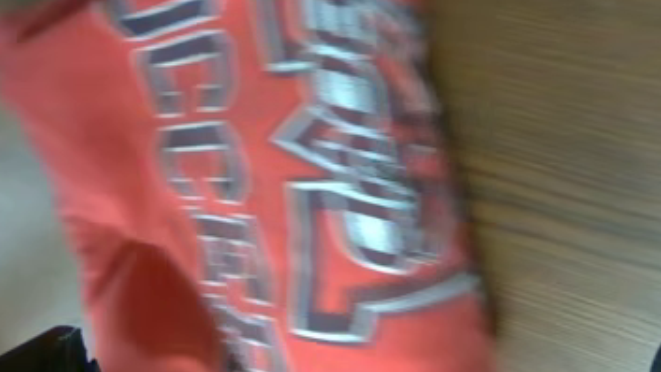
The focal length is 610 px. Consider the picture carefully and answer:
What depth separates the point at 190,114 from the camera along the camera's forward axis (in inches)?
9.13

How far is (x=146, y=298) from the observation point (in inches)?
10.83

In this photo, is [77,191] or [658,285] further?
[77,191]

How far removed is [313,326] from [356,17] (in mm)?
106

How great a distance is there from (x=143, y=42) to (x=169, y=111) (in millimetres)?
28

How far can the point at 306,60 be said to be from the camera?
19.6 centimetres

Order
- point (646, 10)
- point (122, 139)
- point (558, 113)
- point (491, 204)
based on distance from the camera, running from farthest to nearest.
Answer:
1. point (122, 139)
2. point (491, 204)
3. point (558, 113)
4. point (646, 10)

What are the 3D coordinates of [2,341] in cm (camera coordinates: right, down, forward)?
(-21.3, 10.0, 41.8)

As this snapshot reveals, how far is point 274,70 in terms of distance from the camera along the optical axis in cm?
20.3

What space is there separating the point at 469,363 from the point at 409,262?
42mm

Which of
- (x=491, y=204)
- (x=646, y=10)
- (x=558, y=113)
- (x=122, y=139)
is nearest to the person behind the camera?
(x=646, y=10)

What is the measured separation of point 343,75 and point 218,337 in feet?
0.423

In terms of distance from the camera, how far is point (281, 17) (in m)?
0.196

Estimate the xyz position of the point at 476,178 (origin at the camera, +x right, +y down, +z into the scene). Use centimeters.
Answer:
(5.8, -0.3, 23.9)

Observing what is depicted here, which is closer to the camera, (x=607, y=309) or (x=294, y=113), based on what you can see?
(x=294, y=113)

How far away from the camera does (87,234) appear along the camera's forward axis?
0.962 feet

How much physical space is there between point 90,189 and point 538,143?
7.63 inches

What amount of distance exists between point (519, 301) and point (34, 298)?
0.972 ft

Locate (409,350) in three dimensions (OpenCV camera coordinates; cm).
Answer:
(2.7, 5.4, 20.5)

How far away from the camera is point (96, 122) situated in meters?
0.262

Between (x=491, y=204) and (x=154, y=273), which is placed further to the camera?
(x=154, y=273)

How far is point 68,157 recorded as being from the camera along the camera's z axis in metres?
0.274

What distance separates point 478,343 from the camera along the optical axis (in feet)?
0.696
